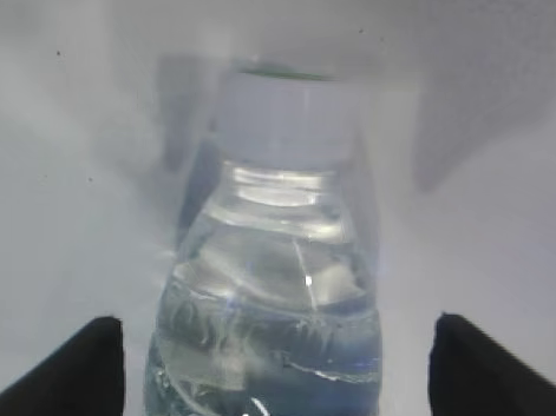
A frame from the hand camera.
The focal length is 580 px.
For this image, determine the depth of pixel <96, 374>. A rough figure will do. Spell it out.
four inches
Give me the range from the camera to pixel <122, 20>. A rough figure will do. Spell it out.
six inches
Give an estimate of the distance between pixel <26, 347> and pixel <464, 74>. A rough figure will do. Spell it out.
six inches
Is pixel <320, 17> out past 10 inches from the camera? Return a boolean.
false
Pixel <26, 347> or pixel <126, 19>, farther from camera?
pixel <26, 347>
Camera distance of pixel <459, 109>? A rough figure will do. Spell it out.
six inches
Is pixel <464, 74> less than 13 inches away from where the picture was taken? Return a boolean.
true
How much is the distance from pixel <126, 19> to pixel <459, 109>? A rough figure will do. Spell it out.
four inches
